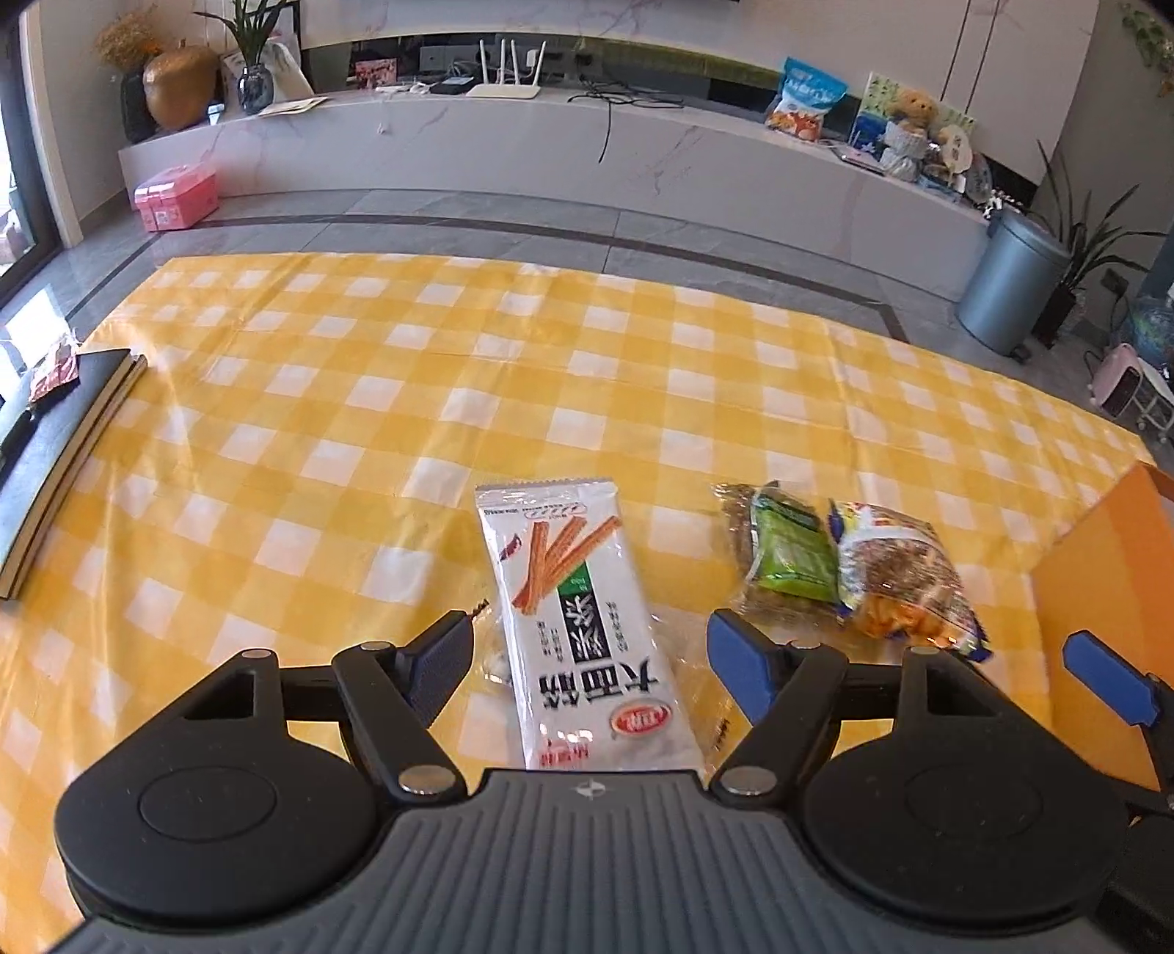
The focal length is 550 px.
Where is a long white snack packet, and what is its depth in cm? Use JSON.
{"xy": [596, 700], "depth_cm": 18.2}
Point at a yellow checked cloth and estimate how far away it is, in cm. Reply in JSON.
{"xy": [279, 488], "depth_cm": 25.4}
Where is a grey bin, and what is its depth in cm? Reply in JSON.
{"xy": [1021, 269], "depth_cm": 105.7}
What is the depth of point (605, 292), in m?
0.390
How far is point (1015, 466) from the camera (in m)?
0.329
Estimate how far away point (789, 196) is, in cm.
126.8
